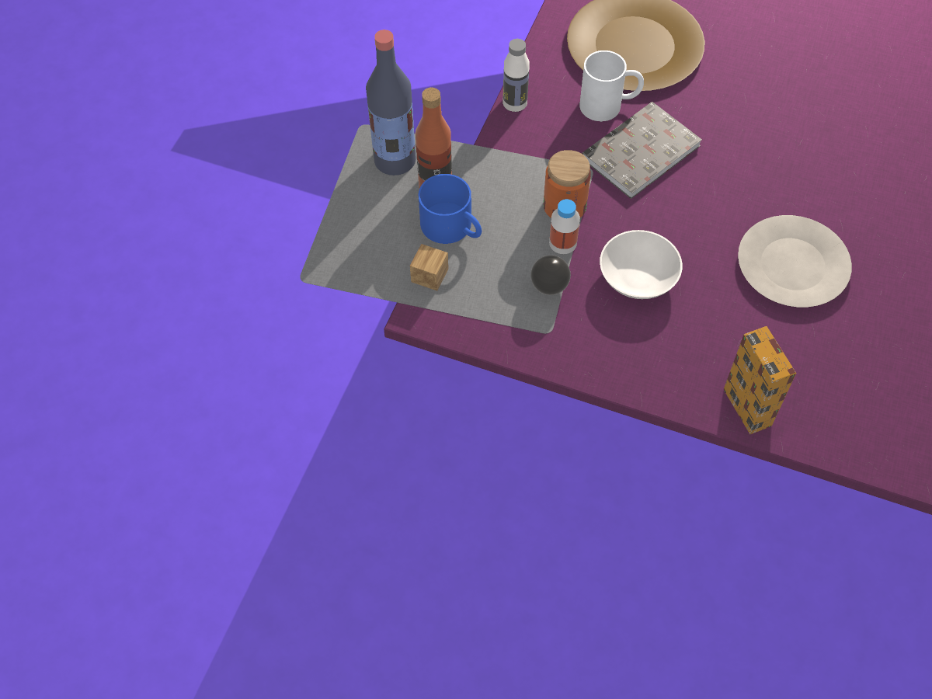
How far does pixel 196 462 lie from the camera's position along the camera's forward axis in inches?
111.02

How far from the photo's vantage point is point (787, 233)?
2.059 meters

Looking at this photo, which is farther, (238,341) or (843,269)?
(238,341)

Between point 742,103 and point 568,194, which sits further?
point 742,103

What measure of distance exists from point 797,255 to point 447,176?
0.614 m

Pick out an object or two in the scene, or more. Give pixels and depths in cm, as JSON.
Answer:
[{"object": "mug", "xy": [446, 209], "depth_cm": 209.4}]

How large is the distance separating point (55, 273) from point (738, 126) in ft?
5.998

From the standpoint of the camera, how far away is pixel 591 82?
6.983ft

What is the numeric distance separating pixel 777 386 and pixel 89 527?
169.1 cm

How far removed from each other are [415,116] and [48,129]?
40.81 inches

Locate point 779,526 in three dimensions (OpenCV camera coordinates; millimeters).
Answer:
(718, 405, 2727)

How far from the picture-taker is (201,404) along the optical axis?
2.900 metres

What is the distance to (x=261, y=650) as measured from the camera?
2587 mm

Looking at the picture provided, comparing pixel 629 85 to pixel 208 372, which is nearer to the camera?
pixel 629 85

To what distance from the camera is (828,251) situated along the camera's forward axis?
2.037m

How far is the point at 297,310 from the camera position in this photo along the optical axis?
3038 mm

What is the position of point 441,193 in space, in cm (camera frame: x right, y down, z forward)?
(-4.3, -27.2, 207.9)

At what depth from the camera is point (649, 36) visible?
7.570ft
